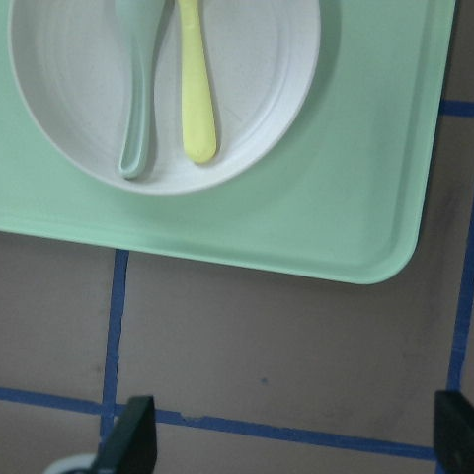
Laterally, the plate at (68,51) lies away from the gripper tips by 0.14 m to the left.
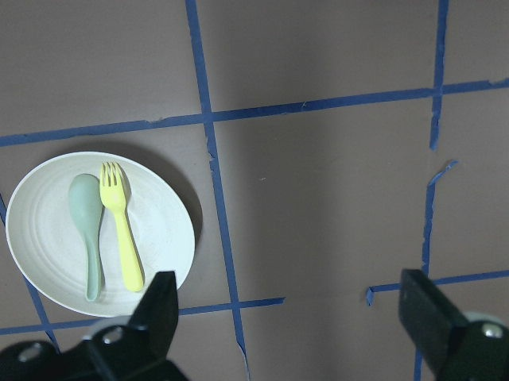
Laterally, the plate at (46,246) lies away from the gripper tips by 0.26 m to the left.
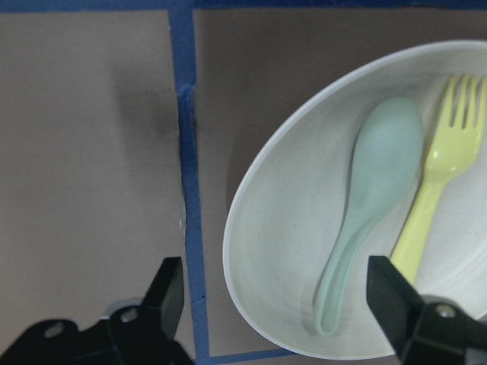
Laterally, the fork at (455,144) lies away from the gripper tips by 0.09 m to the right.
